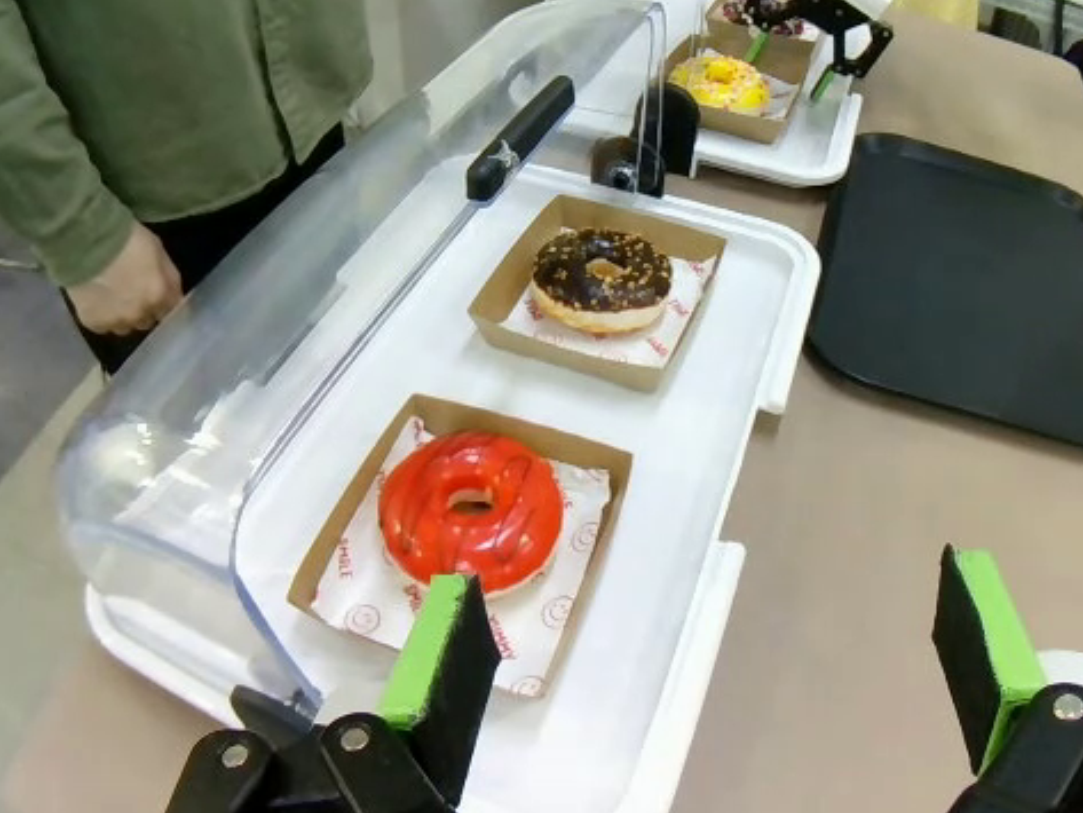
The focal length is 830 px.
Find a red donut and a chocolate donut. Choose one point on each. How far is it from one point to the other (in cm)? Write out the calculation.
Red donut: pixel (475, 500), depth ≈ 43.2 cm
Chocolate donut: pixel (601, 282), depth ≈ 56.4 cm
Gap in the image plane ≈ 13.9 cm
Depth gap = 56.4 - 43.2 = 13.2 cm
Total distance = √(gap in the image plane² + depth gap²) = √(13.9² + 13.2²) = 19.2 cm
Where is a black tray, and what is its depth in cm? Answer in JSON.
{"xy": [974, 294], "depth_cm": 66.3}
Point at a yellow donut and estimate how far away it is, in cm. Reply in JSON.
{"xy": [724, 83], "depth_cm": 78.7}
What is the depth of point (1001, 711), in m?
0.097
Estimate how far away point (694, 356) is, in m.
0.564
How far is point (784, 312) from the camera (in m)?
0.586
